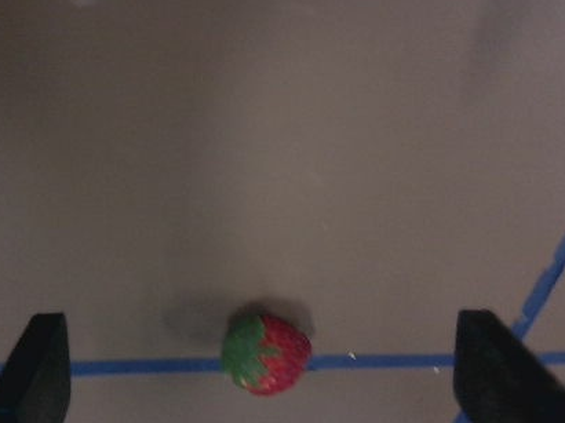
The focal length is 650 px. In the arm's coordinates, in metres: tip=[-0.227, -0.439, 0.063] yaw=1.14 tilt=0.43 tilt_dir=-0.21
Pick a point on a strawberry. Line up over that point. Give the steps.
Strawberry: pixel (265, 354)
Going straight down, the gripper lands at: (230, 170)
Offset right in the image ~ 0.009 m
Offset up in the image ~ -0.071 m
Image right, in the arm's axes = (cos(yaw), sin(yaw)) = (cos(1.14), sin(1.14)) = (0.418, 0.909)
Image up, in the arm's axes = (-sin(yaw), cos(yaw)) = (-0.909, 0.418)
Move = offset right * image right + offset up * image up = 0.009 * (0.418, 0.909) + (-0.071) * (-0.909, 0.418) = (0.068, -0.021) m
New position = tip + move = (-0.227, -0.439) + (0.068, -0.021) = (-0.159, -0.460) m
Length of the move = sqrt(0.068**2 + (-0.021)**2) = 0.071 m
Lined up to begin with (within 0.02 m)? 0.071 >= 0.02, so no
